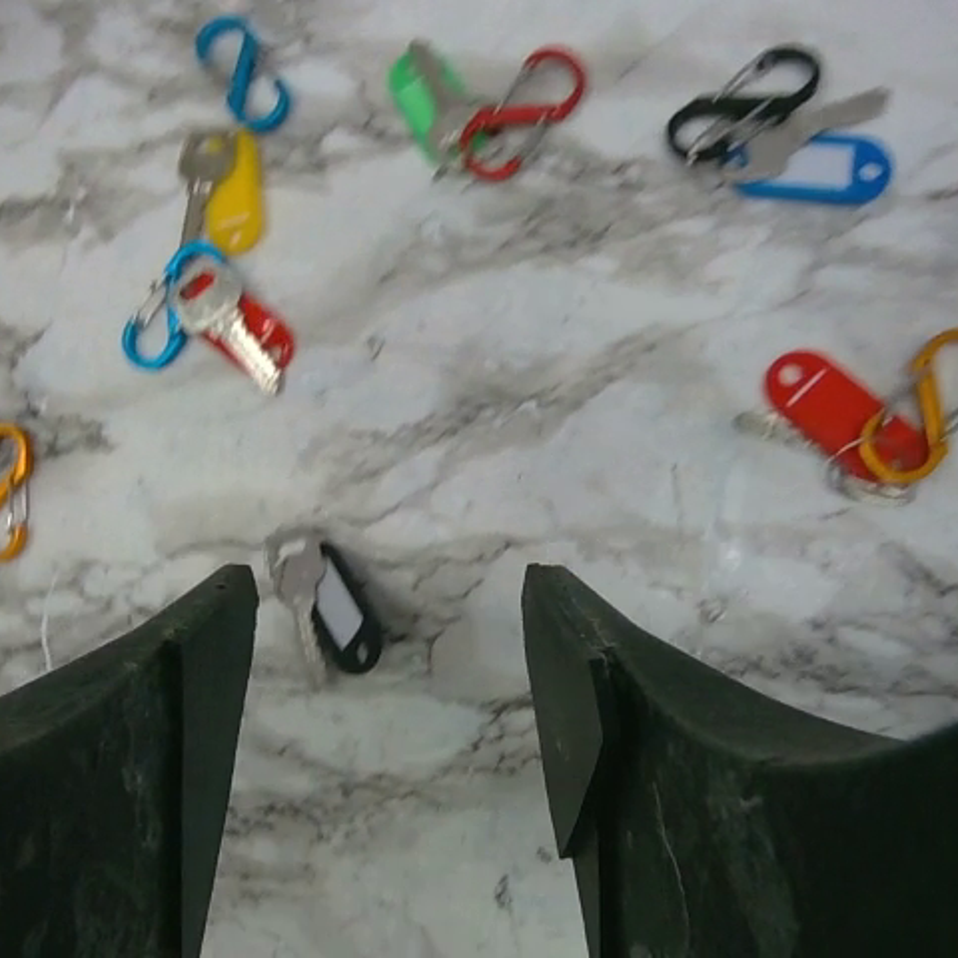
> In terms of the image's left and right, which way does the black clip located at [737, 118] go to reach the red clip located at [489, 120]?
Left
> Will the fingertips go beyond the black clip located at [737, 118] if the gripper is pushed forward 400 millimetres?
Yes
